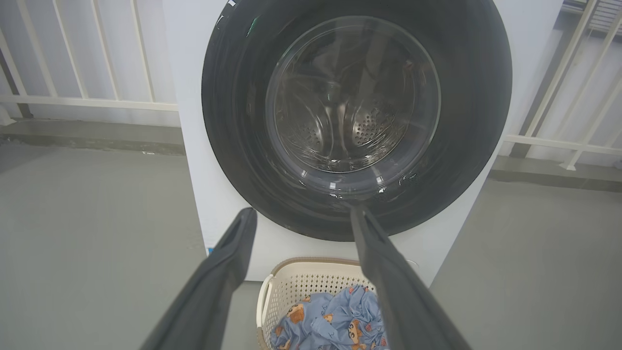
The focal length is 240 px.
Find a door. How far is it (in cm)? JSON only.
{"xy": [233, 121], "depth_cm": 39.2}
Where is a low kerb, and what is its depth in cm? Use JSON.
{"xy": [87, 138], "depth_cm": 113.4}
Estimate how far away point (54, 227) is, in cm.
73.1
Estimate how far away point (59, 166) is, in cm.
104.5
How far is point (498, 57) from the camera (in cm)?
31.9
